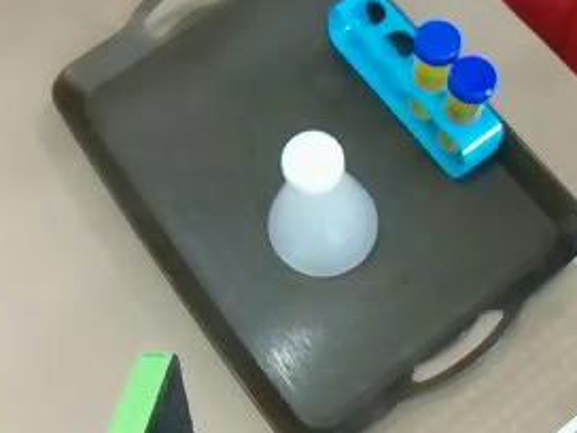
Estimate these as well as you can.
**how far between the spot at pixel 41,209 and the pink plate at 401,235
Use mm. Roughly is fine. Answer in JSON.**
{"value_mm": null}

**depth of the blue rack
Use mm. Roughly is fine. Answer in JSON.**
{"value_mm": 582}

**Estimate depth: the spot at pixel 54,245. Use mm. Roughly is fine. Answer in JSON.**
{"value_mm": 625}

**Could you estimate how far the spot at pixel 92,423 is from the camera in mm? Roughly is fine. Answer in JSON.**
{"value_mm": 576}

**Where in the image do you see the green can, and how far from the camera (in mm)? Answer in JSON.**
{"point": null, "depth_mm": null}

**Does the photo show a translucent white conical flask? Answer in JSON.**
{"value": true}

